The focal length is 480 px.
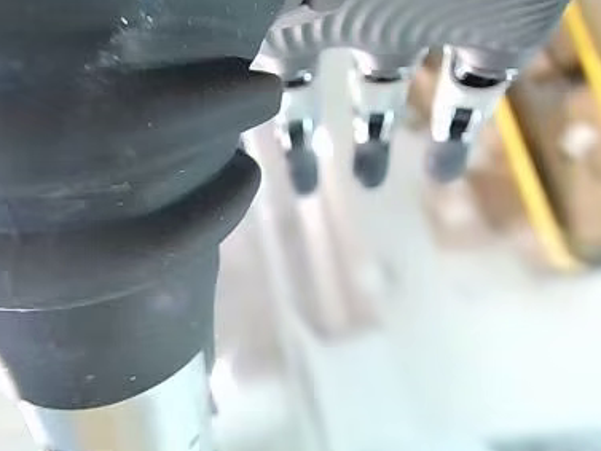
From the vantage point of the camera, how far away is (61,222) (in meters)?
0.059

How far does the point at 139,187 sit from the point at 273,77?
0.030m

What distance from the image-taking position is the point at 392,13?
4.25 inches

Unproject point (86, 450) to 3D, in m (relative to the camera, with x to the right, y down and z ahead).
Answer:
(-0.037, 0.039, 0.083)

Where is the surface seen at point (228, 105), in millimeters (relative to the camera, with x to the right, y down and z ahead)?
(-10, -16, 67)

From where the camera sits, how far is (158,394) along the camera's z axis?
0.083 meters

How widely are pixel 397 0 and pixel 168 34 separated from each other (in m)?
0.065

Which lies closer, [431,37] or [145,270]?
[145,270]

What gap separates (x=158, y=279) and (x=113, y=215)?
0.47 inches

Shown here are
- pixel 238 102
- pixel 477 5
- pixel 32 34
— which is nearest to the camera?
pixel 32 34

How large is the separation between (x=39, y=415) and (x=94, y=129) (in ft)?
0.180

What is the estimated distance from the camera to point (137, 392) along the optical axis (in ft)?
0.265

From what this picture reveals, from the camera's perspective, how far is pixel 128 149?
55 millimetres

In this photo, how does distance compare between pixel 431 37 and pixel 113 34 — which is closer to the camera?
pixel 113 34

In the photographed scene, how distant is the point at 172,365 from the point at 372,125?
12.2 centimetres

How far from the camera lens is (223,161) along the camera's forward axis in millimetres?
75

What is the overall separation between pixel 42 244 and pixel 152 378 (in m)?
0.033

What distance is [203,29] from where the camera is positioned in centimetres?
5.9

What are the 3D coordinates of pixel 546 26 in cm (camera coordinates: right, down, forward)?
(5.8, -4.7, 11.4)

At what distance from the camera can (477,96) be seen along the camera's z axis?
158mm

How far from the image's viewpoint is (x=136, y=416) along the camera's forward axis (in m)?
0.083

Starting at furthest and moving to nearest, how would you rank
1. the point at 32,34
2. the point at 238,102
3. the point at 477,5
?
the point at 477,5 → the point at 238,102 → the point at 32,34
